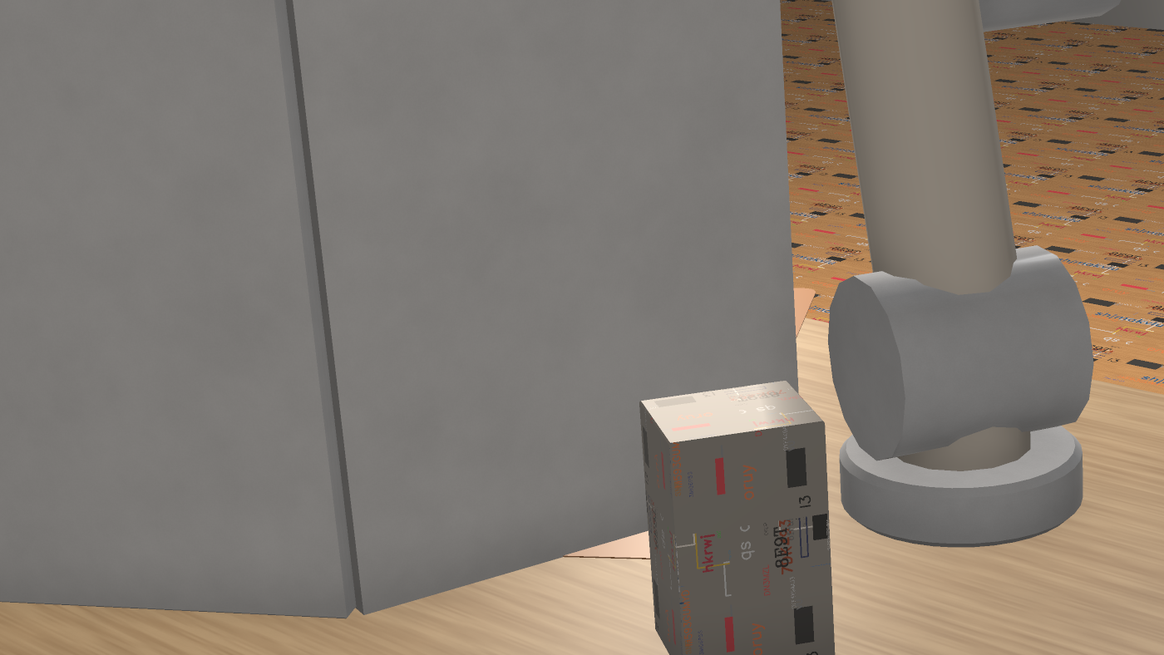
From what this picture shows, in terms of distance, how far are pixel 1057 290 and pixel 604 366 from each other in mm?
250

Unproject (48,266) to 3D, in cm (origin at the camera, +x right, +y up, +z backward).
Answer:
(-27.8, 3.2, -116.0)

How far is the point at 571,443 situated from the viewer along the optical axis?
48.35 inches

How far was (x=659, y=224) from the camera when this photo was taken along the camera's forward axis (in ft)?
4.008

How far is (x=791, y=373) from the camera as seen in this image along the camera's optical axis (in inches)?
50.79

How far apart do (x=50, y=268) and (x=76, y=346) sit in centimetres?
4.3

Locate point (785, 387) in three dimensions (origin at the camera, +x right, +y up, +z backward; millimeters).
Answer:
(101, -30, -1109)

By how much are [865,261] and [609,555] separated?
3182 mm

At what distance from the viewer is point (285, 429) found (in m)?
1.155

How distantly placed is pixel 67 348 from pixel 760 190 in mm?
388

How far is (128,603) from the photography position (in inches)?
47.83

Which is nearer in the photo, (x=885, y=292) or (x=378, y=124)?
(x=378, y=124)

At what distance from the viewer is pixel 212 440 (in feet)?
3.833

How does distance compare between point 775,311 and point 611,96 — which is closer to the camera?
point 611,96

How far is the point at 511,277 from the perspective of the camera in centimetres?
118.5

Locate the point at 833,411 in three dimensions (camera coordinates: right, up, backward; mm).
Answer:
(161, -54, -1429)

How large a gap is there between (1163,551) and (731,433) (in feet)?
0.936

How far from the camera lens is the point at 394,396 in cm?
116.8

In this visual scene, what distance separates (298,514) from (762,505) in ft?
0.844

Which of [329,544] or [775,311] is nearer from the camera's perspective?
[329,544]

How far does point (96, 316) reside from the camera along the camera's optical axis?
1162 millimetres
